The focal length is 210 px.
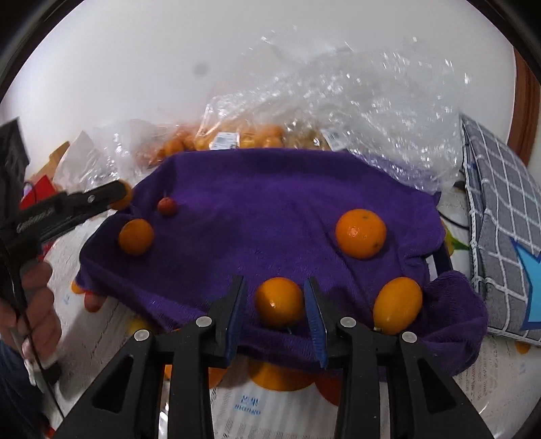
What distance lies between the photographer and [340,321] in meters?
0.074

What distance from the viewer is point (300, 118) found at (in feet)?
0.941

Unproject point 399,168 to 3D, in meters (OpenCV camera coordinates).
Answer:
(0.131, -0.065, 0.185)

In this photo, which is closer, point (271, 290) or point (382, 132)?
point (271, 290)

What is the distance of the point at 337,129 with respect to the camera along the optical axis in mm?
238

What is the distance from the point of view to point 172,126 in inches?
13.69

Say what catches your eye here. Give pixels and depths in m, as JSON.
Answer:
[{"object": "small red fruit", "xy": [167, 206], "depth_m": 0.216}, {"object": "purple towel", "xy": [270, 203], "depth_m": 0.218}, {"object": "round orange", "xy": [360, 232], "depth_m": 0.144}, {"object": "small orange", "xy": [279, 302], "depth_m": 0.110}]

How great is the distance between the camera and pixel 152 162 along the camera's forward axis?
0.322 m

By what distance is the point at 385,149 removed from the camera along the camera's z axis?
205mm

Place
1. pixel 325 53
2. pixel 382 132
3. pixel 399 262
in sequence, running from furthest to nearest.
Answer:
1. pixel 325 53
2. pixel 382 132
3. pixel 399 262

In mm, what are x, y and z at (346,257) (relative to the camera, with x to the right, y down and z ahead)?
(57, 22, 158)

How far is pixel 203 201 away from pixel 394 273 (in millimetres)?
213

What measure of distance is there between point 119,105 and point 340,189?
629 millimetres

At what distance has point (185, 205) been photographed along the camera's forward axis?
235 mm

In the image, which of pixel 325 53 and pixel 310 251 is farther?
pixel 325 53

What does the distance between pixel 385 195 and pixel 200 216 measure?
0.652 ft

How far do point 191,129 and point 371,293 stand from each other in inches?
16.46

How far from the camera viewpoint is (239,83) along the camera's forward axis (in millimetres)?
297
